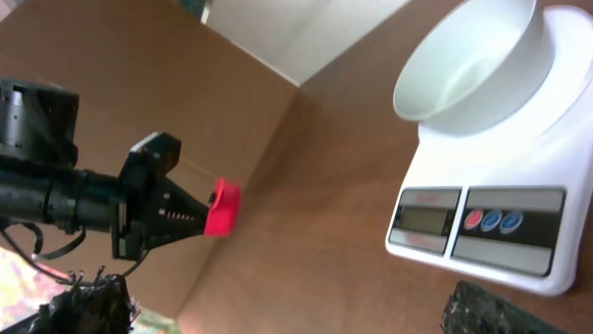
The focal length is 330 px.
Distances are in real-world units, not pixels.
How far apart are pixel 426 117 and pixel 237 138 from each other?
831 millimetres

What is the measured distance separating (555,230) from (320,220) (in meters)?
0.32

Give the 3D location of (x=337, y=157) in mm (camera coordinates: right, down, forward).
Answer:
(67, -15, 549)

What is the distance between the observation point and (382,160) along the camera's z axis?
42.7 cm

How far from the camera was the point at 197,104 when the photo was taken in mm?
992

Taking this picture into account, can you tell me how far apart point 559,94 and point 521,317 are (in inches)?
8.07

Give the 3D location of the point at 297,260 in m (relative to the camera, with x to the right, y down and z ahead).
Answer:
(0.001, 0.137, 0.480)

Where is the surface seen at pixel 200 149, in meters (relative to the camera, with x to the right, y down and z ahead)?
(-0.282, -0.051, 0.975)

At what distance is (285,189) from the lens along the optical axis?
2.254ft

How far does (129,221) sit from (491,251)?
0.994 feet

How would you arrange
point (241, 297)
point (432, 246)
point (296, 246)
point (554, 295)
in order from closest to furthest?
point (554, 295), point (432, 246), point (296, 246), point (241, 297)

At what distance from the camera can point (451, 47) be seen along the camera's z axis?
0.989 ft

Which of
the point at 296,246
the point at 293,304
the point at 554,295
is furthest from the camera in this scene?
the point at 296,246

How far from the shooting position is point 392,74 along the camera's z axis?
0.54 metres

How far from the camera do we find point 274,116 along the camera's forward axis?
1.08 metres

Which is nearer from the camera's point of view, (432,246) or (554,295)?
(554,295)

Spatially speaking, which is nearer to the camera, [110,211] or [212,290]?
[110,211]

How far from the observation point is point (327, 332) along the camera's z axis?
1.123 ft

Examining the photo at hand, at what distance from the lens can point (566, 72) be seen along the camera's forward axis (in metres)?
0.22

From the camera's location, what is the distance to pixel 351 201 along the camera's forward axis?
43.9 cm

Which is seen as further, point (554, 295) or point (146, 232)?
point (146, 232)

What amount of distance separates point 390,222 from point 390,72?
31.9 centimetres

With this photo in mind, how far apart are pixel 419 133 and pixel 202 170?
758 millimetres
